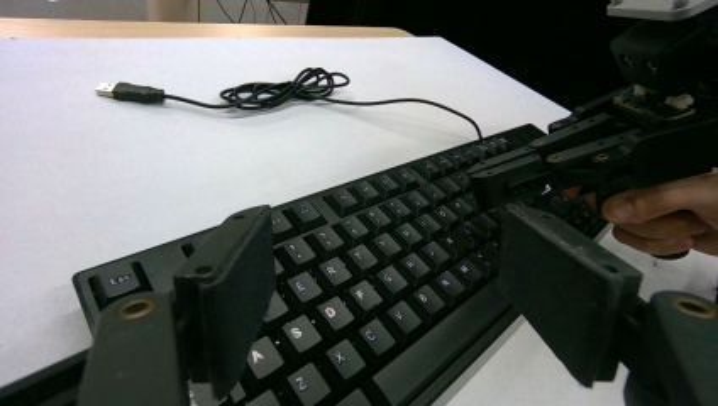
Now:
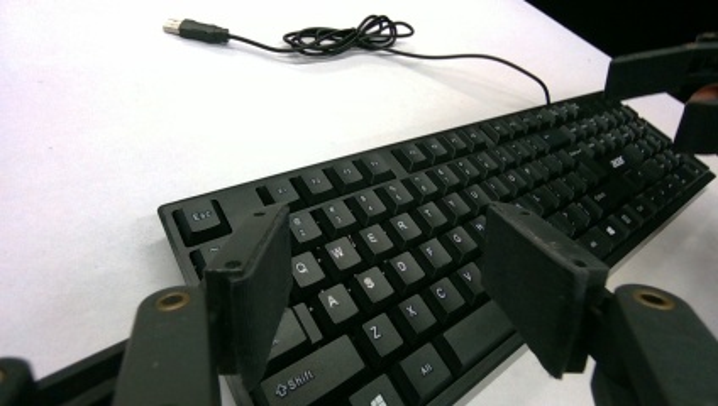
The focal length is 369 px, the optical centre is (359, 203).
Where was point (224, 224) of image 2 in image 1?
[145, 285]
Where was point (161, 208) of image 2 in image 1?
[76, 276]
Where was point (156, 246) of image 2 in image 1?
[74, 315]
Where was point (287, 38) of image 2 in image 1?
[223, 94]
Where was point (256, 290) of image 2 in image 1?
on the gripper
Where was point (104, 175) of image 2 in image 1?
[19, 245]
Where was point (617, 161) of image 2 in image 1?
[544, 188]
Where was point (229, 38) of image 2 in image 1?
[164, 97]
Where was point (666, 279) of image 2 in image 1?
hidden
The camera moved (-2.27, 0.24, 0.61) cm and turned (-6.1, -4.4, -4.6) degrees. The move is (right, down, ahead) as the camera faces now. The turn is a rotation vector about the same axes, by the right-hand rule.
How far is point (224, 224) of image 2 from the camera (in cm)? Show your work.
Match in image 1: (145, 285)
Lens distortion: small
Corrected for the turn = (145, 285) rotated by (6.1, 4.4, 4.6) degrees = (180, 227)
Parallax in x = 180 - 224 = -44 px
Pixels from centre = 180 - 359 = -179 px
Depth = (focal length × move right - pixels from centre × move ahead) / parallax = (369 × (-2.27) - (-179) × 0.61) / (-44) = (-837.63 - (-109.19)) / (-44) = -728.44 / (-44) = 16.6 cm
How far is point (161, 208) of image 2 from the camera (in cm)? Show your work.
Match in image 1: (76, 276)
Lens distortion: small
Corrected for the turn = (76, 276) rotated by (6.1, 4.4, 4.6) degrees = (118, 213)
Parallax in x = 118 - 161 = -43 px
Pixels from centre = 118 - 359 = -241 px
Depth = (focal length × move right - pixels from centre × move ahead) / parallax = (369 × (-2.27) - (-241) × 0.61) / (-43) = (-837.63 - (-147.01)) / (-43) = -690.62 / (-43) = 16.1 cm
